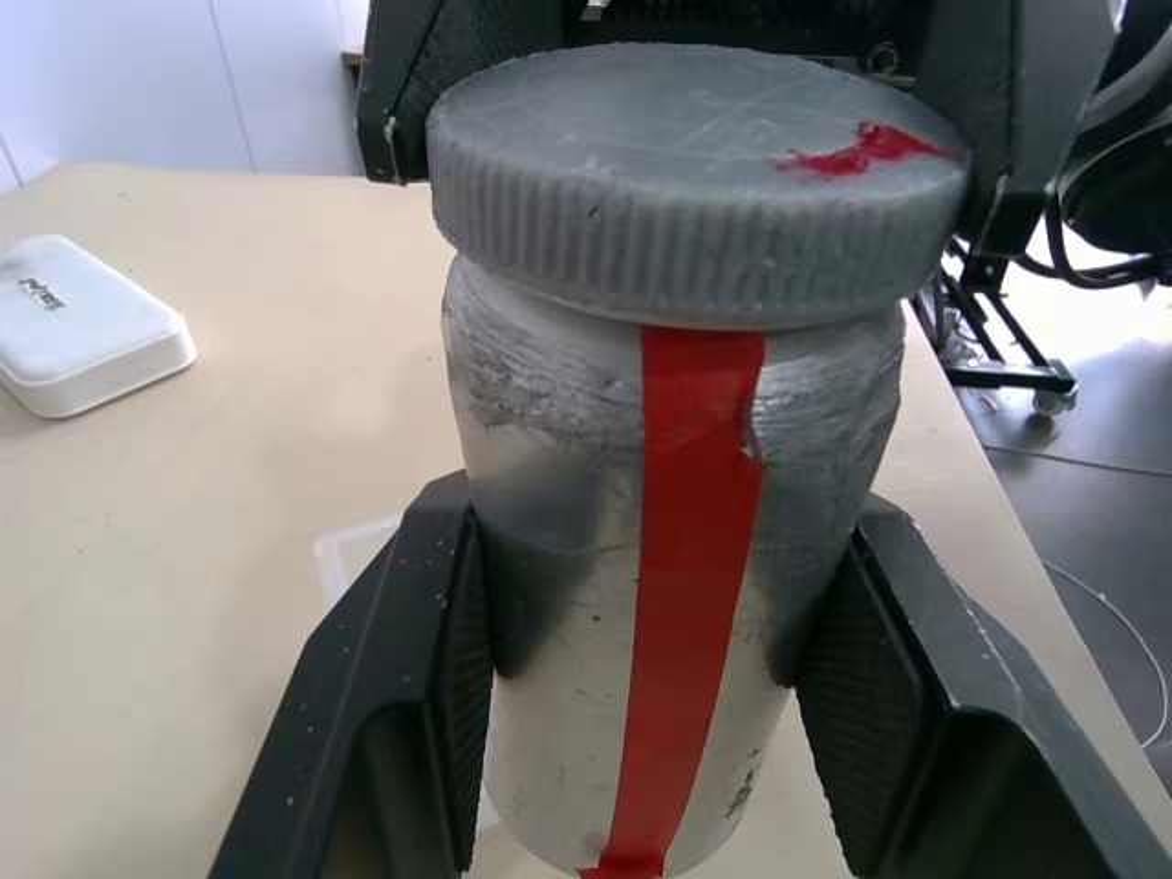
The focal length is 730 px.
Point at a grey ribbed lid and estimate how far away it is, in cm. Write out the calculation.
Pixel: (792, 147)
Endpoints: (431, 179), (964, 192)
Size in the image = √((964 - 431)² + (192 - 179)²) = 533 px
True size ≈ 4.4 cm
Depth = focal length × true size / size in the image = 730 × 4.4 / 533 = 6.0 cm
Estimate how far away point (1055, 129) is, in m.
0.058
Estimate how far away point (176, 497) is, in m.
0.313
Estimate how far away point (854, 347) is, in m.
0.059
